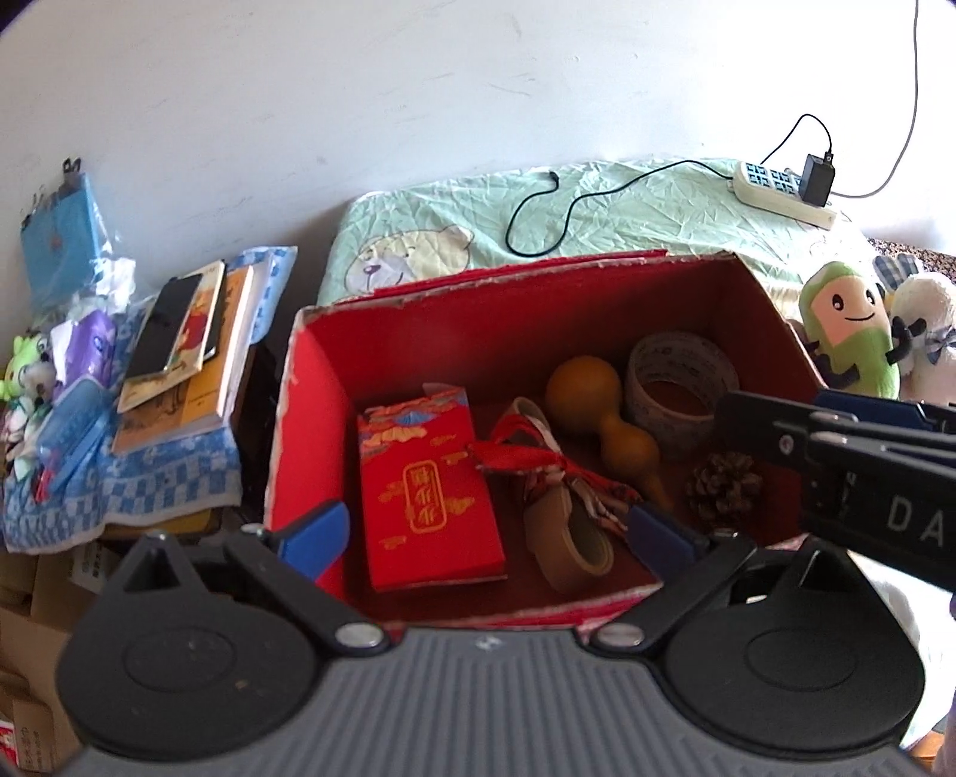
(1) After a left-right flip of the picture, where would the red envelope packet at (431, 508) sit relative to the pine cone: left or right?
Solution: Right
(2) Does a rightward nudge carry the pine cone toward the centre or away from the centre of the image?
Solution: Away from the centre
(3) Would a computed width ratio of the red envelope packet at (431, 508) over the brown tape roll above one be a mistake?
Solution: No
(4) If something struck the red box at (311, 418) on its left as seen in the photo, would the red box at (311, 418) move toward the middle or the edge of the frame?
Solution: The middle
